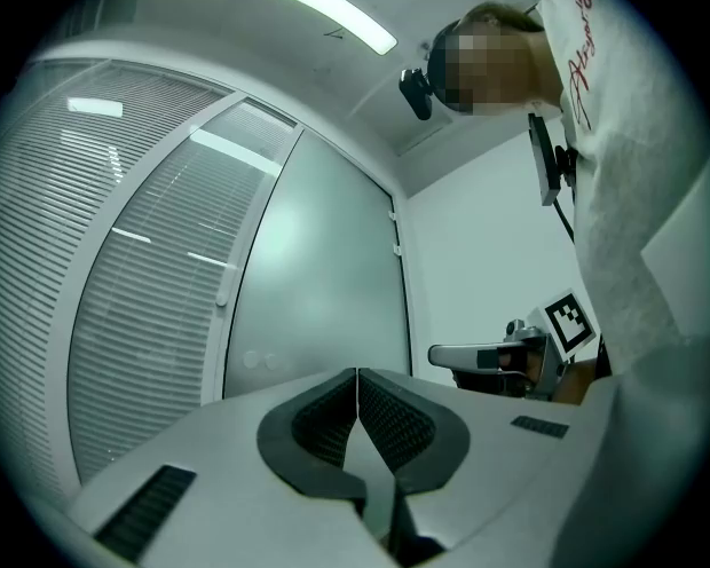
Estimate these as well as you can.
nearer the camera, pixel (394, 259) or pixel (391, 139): pixel (394, 259)
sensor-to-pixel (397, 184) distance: 153 cm
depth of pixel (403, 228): 127 cm
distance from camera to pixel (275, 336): 50 cm
